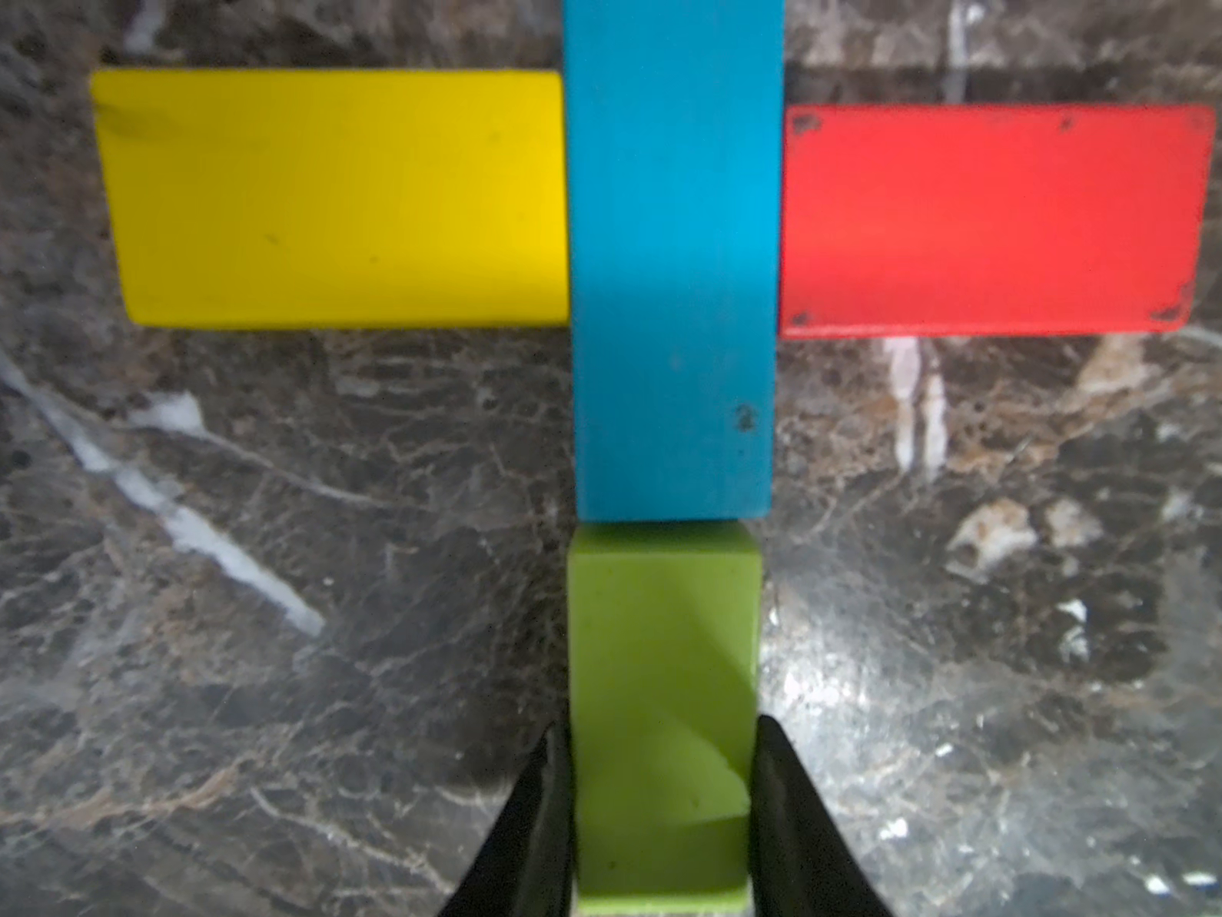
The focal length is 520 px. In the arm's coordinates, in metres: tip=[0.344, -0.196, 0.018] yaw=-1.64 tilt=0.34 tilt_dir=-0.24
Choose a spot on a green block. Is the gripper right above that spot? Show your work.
Green block: pixel (665, 608)
Going straight down, the gripper lands at: (652, 739)
Gap right in the image ≈ 0.002 m
Gap up in the image ≈ 0.029 m
Image right, in the arm's axes = (cos(yaw), sin(yaw)) = (cos(-1.64), sin(-1.64)) = (-0.069, -0.998)
Image up, in the arm's axes = (-sin(yaw), cos(yaw)) = (0.998, -0.069)
Move = gap right × image right + gap up × image up = 0.002 × (-0.069, -0.998) + 0.029 × (0.998, -0.069) = (0.029, -0.004) m
New position = tip + move = (0.344, -0.196) + (0.029, -0.004) = (0.373, -0.200) m
Distance to move = √(0.029² + (-0.004)²) = 0.029 m
Lined up (within 0.02 m)? 0.029 ≥ 0.02, so no
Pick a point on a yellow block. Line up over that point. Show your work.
Yellow block: pixel (334, 201)
Going straight down, the gripper lands at: (652, 739)
Gap right in the image ≈ -0.042 m
Gap up in the image ≈ 0.084 m
Image right, in the arm's axes = (cos(yaw), sin(yaw)) = (cos(-1.64), sin(-1.64)) = (-0.069, -0.998)
Image up, in the arm's axes = (-sin(yaw), cos(yaw)) = (0.998, -0.069)
Move = gap right × image right + gap up × image up = -0.042 × (-0.069, -0.998) + 0.084 × (0.998, -0.069) = (0.087, 0.036) m
New position = tip + move = (0.344, -0.196) + (0.087, 0.036) = (0.431, -0.160) m
Distance to move = √(0.087² + 0.036²) = 0.094 m
Already lined up (within 0.02 m)? 0.094 ≥ 0.02, so no
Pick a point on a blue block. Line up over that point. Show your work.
Blue block: pixel (672, 264)
Going straight down, the gripper lands at: (652, 739)
Gap right in the image ≈ 0.003 m
Gap up in the image ≈ 0.076 m
Image right, in the arm's axes = (cos(yaw), sin(yaw)) = (cos(-1.64), sin(-1.64)) = (-0.069, -0.998)
Image up, in the arm's axes = (-sin(yaw), cos(yaw)) = (0.998, -0.069)
Move = gap right × image right + gap up × image up = 0.003 × (-0.069, -0.998) + 0.076 × (0.998, -0.069) = (0.076, -0.008) m
New position = tip + move = (0.344, -0.196) + (0.076, -0.008) = (0.420, -0.204) m
Distance to move = √(0.076² + (-0.008)²) = 0.076 m
Already lined up (within 0.02 m)? 0.076 ≥ 0.02, so no
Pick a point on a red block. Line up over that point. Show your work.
Red block: pixel (987, 220)
Going straight down, the gripper lands at: (652, 739)
Gap right in the image ≈ 0.047 m
Gap up in the image ≈ 0.082 m
Image right, in the arm's axes = (cos(yaw), sin(yaw)) = (cos(-1.64), sin(-1.64)) = (-0.069, -0.998)
Image up, in the arm's axes = (-sin(yaw), cos(yaw)) = (0.998, -0.069)
Move = gap right × image right + gap up × image up = 0.047 × (-0.069, -0.998) + 0.082 × (0.998, -0.069) = (0.079, -0.053) m
New position = tip + move = (0.344, -0.196) + (0.079, -0.053) = (0.423, -0.249) m
Distance to move = √(0.079² + (-0.053)²) = 0.095 m
Already lined up (within 0.02 m)? 0.095 ≥ 0.02, so no
